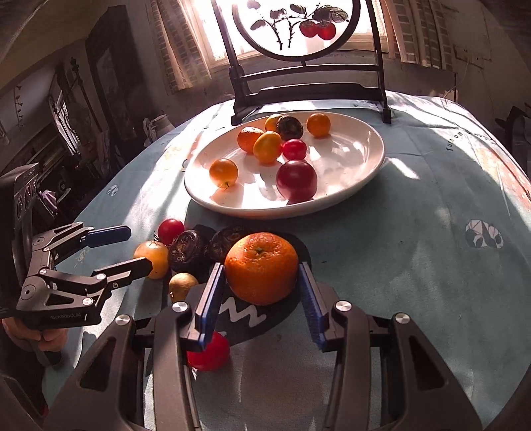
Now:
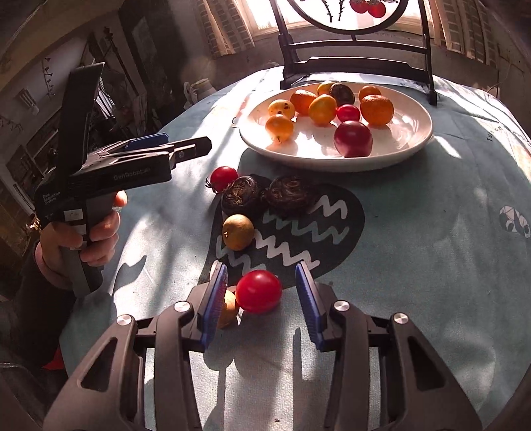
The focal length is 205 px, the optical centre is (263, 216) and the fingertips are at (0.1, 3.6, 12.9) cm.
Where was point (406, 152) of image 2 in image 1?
[355, 186]
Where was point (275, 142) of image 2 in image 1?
[220, 189]
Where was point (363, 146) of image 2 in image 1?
[307, 187]
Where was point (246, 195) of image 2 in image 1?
[189, 251]
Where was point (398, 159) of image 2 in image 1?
[347, 195]
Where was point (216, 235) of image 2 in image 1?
[166, 293]
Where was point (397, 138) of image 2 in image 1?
[346, 170]
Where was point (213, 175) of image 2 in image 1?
[160, 229]
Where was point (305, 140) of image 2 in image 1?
[251, 181]
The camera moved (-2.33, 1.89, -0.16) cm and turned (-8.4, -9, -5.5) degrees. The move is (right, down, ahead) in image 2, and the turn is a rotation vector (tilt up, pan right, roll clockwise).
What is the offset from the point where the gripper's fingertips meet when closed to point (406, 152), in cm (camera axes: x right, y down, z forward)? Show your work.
Match in image 1: (355, 186)
Lens distortion: too large to triangulate
Estimated depth ~ 13.6 cm
Right of the camera ~ 12.1 cm
Down from the camera ~ -5.4 cm
Offset = (right, down, depth) - fingertips = (12.1, -5.4, 13.6) - (0.1, 3.6, 12.9) = (12.0, -9.0, 0.7) cm
Between the fingers? no
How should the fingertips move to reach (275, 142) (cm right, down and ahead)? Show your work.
Match in image 1: (220, 189)
Lens distortion: small
With the camera's turn undone = (220, 189) rotated by (8.4, 9, 5.5) degrees = (256, 156)
Disparity in x = 256 - 275 = -19 px
Pixels from centre = 256 - 263 = -7 px
Depth = (focal length * move right - pixels from centre * move ahead) / disparity = (205 * (-2.33) - (-7) * (-0.16)) / (-19) = (-477.65 - 1.12) / (-19) = -478.77 / (-19) = 25.2 cm
Right of the camera ~ 1.6 cm
Down from the camera ~ -9.5 cm
Offset = (right, down, depth) - fingertips = (1.6, -9.5, 25.2) - (0.1, 3.6, 12.9) = (1.5, -13.1, 12.3) cm
Between the fingers? no
